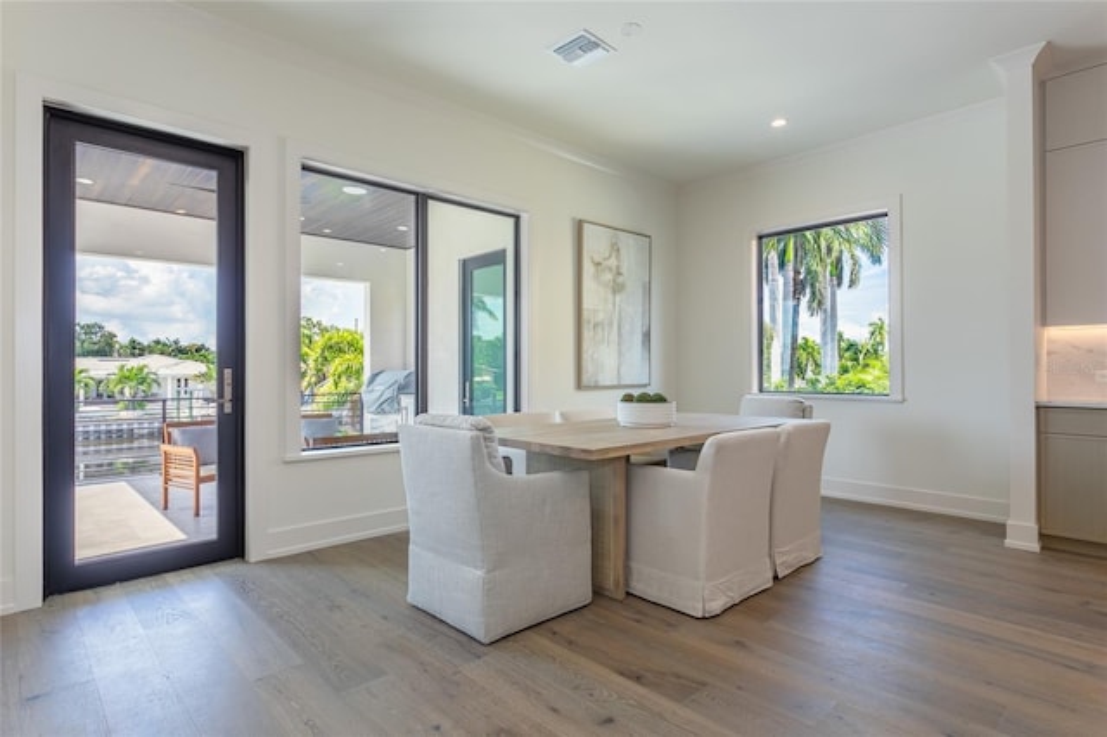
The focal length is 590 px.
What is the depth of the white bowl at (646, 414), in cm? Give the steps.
Edges: (616, 414), (676, 414)
Real span ≈ 31.4 cm
Span in pixels = 676 - 616 = 60 px
Depth = focal length · real span / span in pixels = 590 · 31.4 / 60 = 308.8 cm
